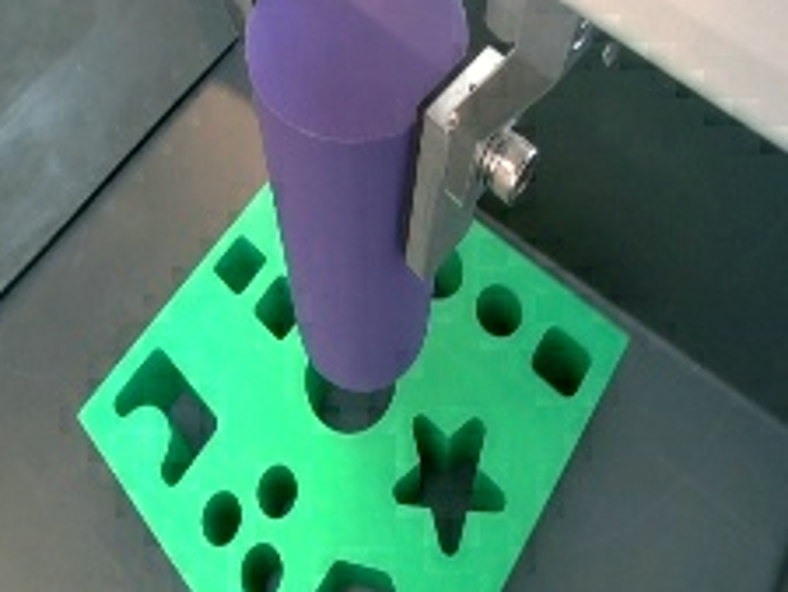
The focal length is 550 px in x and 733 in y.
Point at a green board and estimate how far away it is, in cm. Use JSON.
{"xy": [271, 513], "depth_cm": 31.6}
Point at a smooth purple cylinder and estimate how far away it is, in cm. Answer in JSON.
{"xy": [344, 50], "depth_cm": 12.1}
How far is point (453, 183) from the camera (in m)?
0.11
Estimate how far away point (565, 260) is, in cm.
37.9
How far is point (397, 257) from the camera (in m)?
0.14
